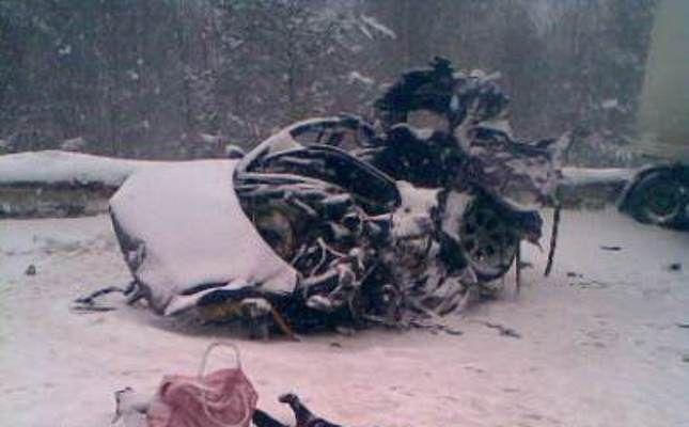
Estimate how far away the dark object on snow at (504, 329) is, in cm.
717.2
